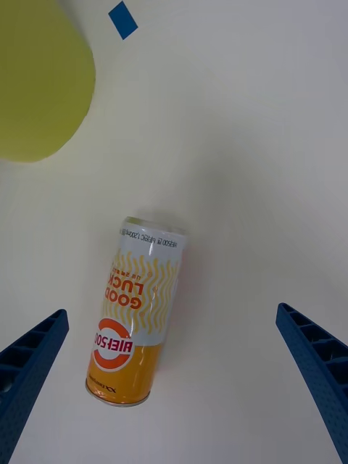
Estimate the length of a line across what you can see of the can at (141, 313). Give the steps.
Actual span ≈ 5.0 cm
Endpoints: (102, 305), (168, 320)
Apparent span = √((168 − 102)² + (320 − 305)²) = 68 px
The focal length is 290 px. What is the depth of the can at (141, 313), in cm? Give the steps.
Depth = focal length × actual span / apparent span = 290 × 5.0 / 68 = 21.3 cm
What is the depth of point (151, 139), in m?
0.259
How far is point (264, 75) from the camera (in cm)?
23.1
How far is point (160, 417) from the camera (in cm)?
23.8
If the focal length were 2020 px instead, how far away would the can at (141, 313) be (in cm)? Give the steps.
Depth = focal length × actual span / apparent span = 2020 × 5.0 / 68 = 148.5 cm
